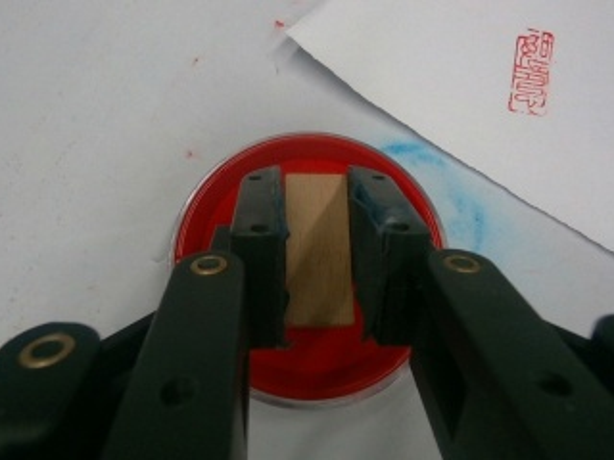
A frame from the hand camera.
Question: Estimate depth: the point at 459,280. Answer in cm. Tell me briefly.
Answer: About 7.4 centimetres.

Question: Is it the point at 378,332 or the point at 542,313 that's closer to the camera? Tell me briefly.
Answer: The point at 378,332 sits closer.

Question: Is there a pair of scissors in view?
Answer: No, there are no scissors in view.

Question: In this picture, how far from the camera is the small wooden stamp block at 317,252? Answer in cm. Tell me briefly.
Answer: Depth: 9.8 centimetres.

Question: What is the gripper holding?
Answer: A small wooden block

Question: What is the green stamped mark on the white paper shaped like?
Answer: The mark is red, not green; it's a narrow rectangle

